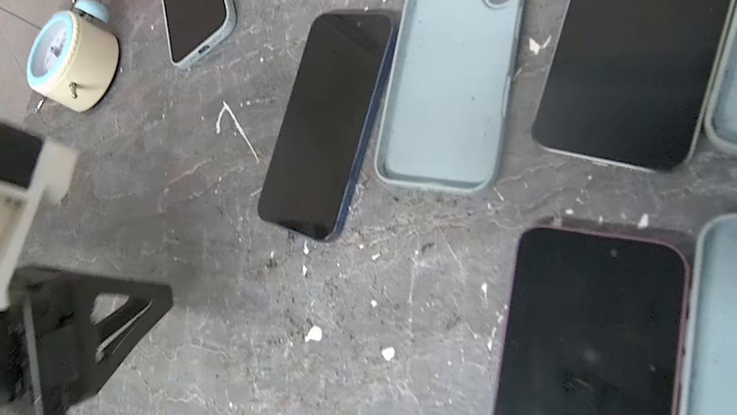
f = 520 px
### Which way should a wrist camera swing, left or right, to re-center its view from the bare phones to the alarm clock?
left

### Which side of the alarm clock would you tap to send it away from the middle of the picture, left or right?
right

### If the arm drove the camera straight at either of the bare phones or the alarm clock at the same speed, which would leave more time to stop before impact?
the alarm clock

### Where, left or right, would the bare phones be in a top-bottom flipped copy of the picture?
right

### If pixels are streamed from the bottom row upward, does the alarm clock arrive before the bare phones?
no

